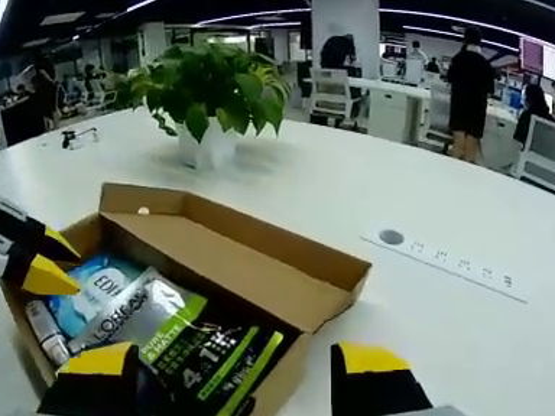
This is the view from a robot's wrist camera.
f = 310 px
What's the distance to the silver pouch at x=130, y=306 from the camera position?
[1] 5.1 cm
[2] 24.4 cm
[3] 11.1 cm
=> 2
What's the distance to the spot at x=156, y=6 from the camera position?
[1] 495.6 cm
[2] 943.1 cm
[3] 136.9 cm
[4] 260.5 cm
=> 1
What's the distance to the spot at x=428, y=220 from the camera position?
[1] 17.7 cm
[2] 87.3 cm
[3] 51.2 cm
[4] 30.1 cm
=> 3
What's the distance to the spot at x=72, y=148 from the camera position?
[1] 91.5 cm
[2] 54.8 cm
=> 1
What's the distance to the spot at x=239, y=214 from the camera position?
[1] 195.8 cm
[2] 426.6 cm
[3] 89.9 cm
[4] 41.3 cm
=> 4
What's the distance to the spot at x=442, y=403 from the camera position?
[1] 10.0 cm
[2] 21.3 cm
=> 2
